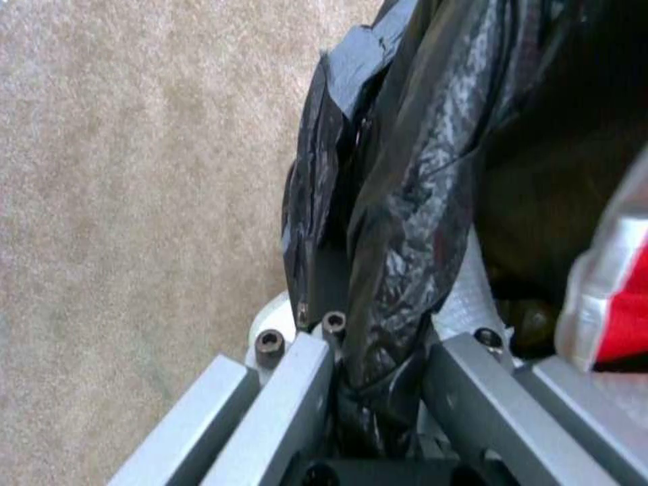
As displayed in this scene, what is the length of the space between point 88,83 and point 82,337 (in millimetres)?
228

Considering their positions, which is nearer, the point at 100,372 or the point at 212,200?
the point at 100,372

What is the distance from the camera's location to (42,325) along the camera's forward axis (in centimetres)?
35.2

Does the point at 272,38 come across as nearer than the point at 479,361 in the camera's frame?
No

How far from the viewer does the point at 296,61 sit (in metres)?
0.566

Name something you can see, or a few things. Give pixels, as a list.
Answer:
- black liner (398, 223)

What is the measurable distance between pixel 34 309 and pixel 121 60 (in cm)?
24.5

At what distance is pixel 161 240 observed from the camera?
0.419m

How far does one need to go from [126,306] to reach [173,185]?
126 mm

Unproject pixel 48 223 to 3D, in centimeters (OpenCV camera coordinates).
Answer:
(-30.6, -1.6, 36.5)

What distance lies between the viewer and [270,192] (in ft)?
1.648

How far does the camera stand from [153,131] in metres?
0.431

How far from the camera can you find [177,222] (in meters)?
0.431

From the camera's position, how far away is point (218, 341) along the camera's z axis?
1.428ft

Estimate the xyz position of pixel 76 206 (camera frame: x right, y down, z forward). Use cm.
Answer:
(-28.5, -3.1, 37.9)

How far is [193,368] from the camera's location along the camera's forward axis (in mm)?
415

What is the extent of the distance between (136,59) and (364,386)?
0.479 m

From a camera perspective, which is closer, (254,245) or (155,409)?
(155,409)
